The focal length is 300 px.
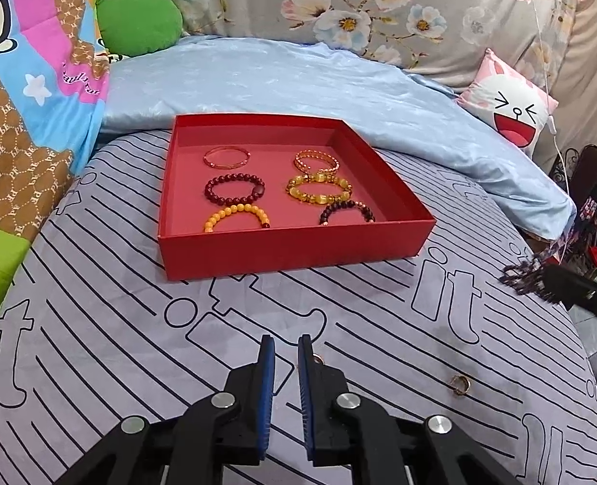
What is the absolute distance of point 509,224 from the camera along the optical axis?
1.359 ft

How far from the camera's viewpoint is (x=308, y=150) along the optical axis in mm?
402

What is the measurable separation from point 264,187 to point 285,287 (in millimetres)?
139

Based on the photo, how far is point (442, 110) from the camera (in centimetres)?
78.5

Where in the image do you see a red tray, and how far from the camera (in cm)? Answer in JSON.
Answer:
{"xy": [285, 254], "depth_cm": 23.1}

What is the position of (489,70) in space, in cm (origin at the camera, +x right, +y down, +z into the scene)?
(78.3, -72.0, 87.2)

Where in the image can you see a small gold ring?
[318,359]

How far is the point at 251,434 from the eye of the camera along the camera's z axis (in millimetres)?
65

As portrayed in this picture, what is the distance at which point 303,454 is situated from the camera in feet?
0.48

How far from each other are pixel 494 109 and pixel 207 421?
1260 mm

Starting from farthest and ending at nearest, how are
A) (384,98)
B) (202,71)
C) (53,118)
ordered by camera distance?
(384,98) → (202,71) → (53,118)

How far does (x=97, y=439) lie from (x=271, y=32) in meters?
1.24

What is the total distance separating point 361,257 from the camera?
0.26 m

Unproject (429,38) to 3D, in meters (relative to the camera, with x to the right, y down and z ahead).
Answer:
(0.544, -0.851, 0.922)

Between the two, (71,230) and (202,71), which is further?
(202,71)

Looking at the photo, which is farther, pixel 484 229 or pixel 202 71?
pixel 202 71

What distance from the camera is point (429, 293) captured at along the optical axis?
261 millimetres

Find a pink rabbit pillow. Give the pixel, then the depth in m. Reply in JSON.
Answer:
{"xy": [511, 112], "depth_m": 0.839}

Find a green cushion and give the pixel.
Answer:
[138, 20]

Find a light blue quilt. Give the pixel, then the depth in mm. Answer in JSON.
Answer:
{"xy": [333, 92], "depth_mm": 575}

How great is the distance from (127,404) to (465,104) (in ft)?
4.23

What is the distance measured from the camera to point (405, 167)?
45.0cm
